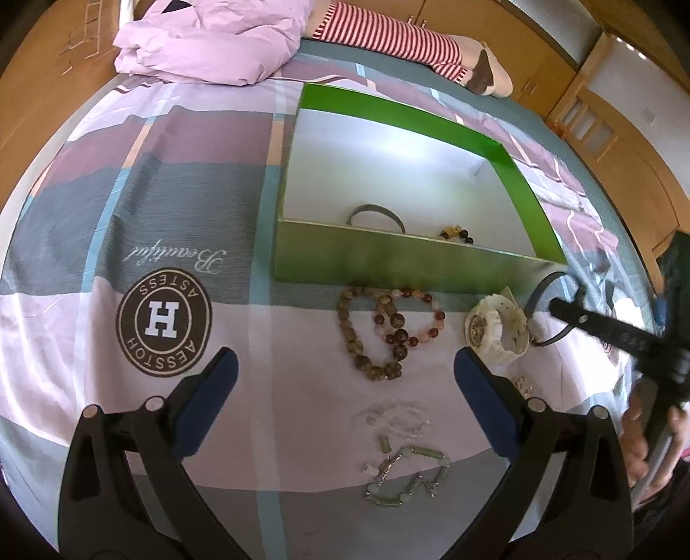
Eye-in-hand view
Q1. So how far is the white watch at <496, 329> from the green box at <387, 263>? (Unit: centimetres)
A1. About 10.4 cm.

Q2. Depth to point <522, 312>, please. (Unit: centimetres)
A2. About 20.7 cm.

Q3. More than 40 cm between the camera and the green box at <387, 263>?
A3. No.

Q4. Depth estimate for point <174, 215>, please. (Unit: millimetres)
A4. About 195 mm.

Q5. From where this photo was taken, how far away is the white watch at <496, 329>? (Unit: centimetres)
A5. About 18.3 cm.

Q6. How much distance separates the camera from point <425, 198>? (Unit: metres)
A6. About 0.284 m.

